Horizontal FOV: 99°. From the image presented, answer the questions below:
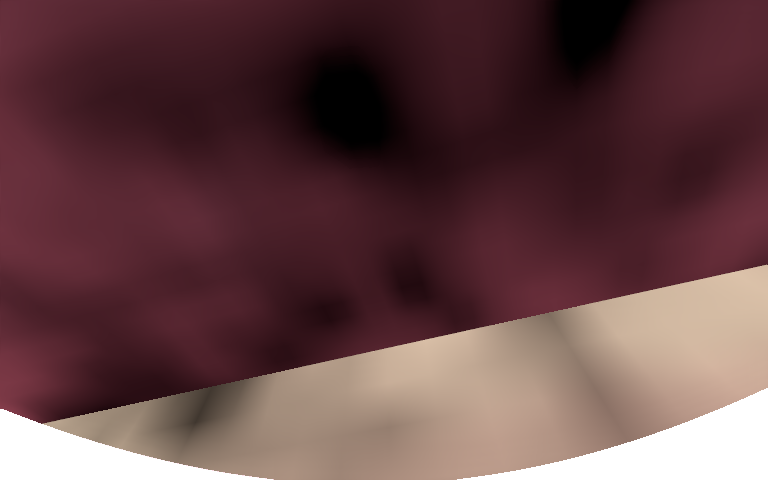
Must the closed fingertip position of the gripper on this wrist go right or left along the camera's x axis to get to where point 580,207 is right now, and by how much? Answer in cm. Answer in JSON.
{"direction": "right", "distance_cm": 1.7}

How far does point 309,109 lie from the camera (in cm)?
2.4

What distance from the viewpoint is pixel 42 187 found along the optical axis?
2.7cm

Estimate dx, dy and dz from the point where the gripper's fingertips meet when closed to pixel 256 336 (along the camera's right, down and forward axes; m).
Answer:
(-0.013, 0.026, -0.118)

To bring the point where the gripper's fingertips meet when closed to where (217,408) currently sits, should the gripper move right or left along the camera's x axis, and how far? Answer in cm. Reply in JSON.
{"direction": "left", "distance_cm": 1.8}

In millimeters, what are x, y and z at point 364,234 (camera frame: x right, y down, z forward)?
(-2, 0, 30)

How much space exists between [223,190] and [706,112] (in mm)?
38

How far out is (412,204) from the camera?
0.028 metres

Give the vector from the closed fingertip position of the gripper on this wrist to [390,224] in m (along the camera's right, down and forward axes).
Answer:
(0.001, 0.014, -0.125)

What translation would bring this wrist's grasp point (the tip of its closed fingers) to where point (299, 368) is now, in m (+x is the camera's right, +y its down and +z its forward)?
(-0.009, 0.030, -0.115)

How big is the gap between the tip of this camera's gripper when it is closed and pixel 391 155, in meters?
0.128

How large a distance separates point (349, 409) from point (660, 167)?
0.114 ft

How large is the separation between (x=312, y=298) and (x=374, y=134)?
0.017 m

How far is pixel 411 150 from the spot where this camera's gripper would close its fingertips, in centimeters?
12.8

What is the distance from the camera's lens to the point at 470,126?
0.082 feet

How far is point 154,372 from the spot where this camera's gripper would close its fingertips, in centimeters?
12.2

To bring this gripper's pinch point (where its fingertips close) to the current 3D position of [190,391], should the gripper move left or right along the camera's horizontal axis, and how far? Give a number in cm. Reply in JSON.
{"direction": "left", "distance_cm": 2.3}
